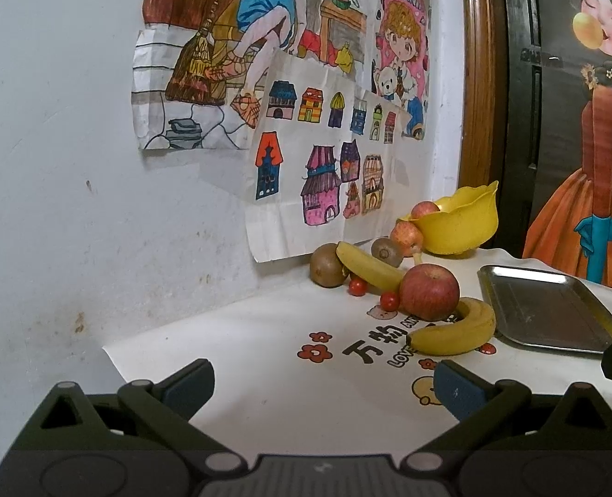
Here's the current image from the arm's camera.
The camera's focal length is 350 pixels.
Along the viewing direction, how far away is the spot at 294,154? Roughly is fine. -> 429 mm
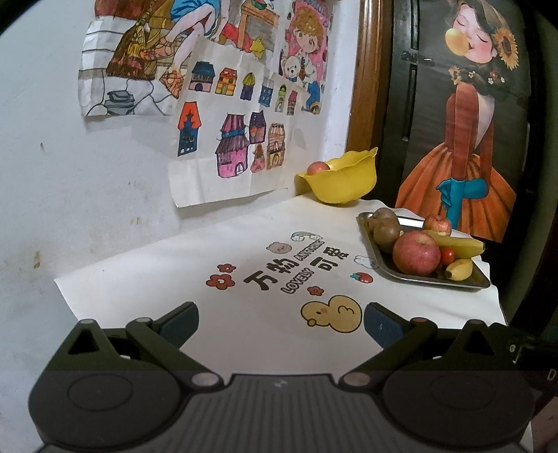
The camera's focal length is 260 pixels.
Along the viewing direction, how far away is the spot at 361,87? Roughly is fine. -> 675 mm
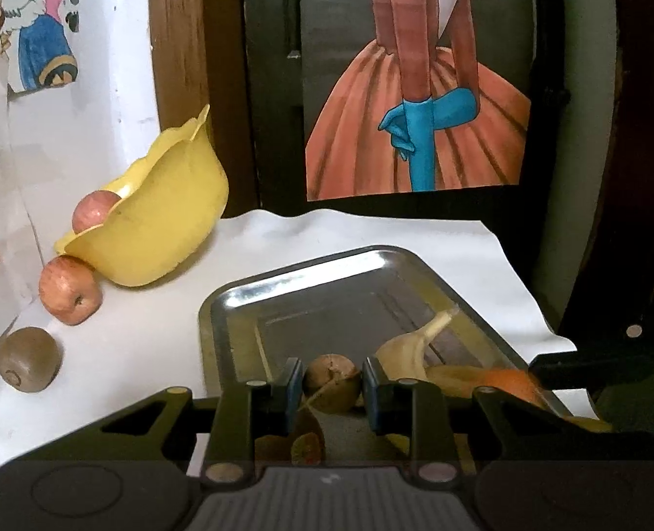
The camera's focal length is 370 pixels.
Along the viewing direction, how far away is the spot at 464,39? Roughly is fine. -> 663 mm
